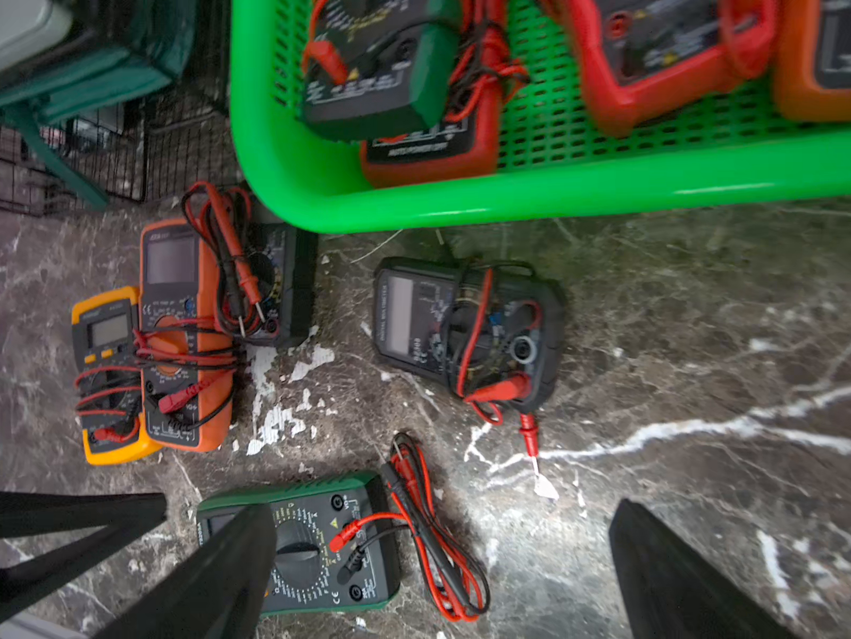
If this photo were printed on clear film and viewed from the front, would the black multimeter at pixel (464, 331) be on the right or left of the green multimeter at pixel (311, 547)?
1: left 2: right
=> 2
To slide the black multimeter at pixel (464, 331) away from the orange multimeter at pixel (178, 343), which way do I push it, left or right, from the camera's view?
1: left 2: right
=> 2
Exchanging the orange multimeter at pixel (178, 343) with the green multimeter at pixel (311, 547), does the green multimeter at pixel (311, 547) travel toward the image's left or right side?
1: left 2: right
=> 1
